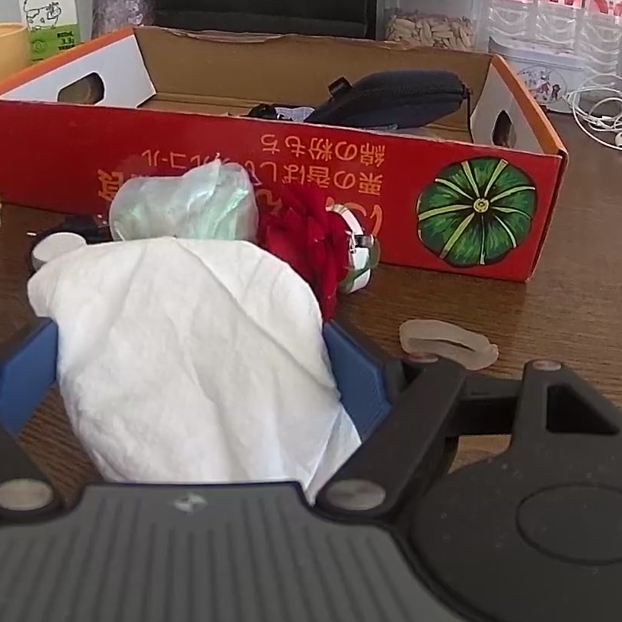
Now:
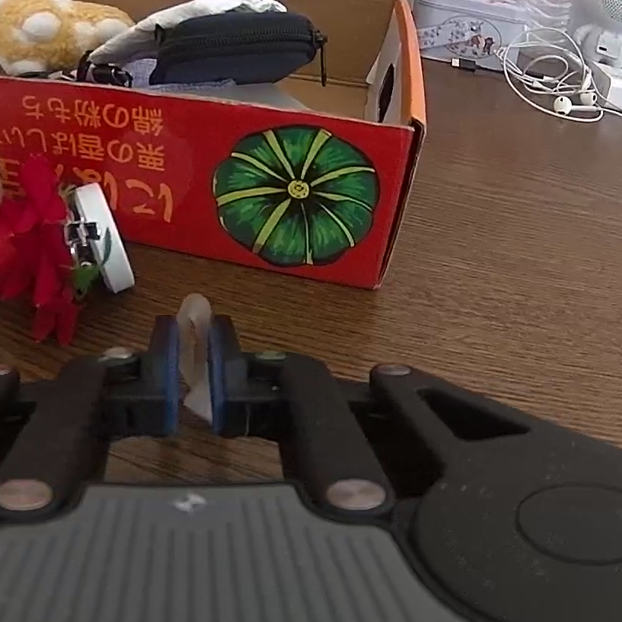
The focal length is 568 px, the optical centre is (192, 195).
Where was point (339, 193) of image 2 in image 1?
[510, 207]
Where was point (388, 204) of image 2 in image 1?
[541, 214]
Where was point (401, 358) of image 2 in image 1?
[557, 328]
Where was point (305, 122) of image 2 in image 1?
[491, 154]
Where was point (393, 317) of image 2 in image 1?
[542, 300]
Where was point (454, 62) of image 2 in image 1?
hidden
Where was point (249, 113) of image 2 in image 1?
[451, 148]
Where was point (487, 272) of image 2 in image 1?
[596, 268]
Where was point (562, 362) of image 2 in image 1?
out of view
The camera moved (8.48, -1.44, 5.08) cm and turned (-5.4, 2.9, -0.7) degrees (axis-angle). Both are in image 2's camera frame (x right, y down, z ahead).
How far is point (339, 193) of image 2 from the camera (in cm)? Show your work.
Match in image 1: (510, 207)
Lens distortion: too large to triangulate
Depth by eye ≈ 19.1 cm
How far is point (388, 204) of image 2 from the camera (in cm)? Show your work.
Match in image 1: (541, 214)
Lens distortion: too large to triangulate
Depth by eye ≈ 18.7 cm
